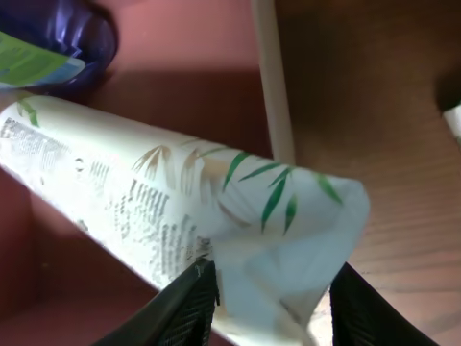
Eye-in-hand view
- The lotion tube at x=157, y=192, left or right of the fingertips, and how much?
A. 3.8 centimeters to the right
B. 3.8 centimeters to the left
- B
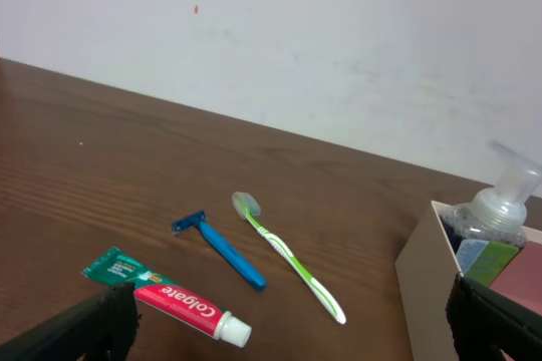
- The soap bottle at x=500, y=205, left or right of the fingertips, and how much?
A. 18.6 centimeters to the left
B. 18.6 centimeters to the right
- B
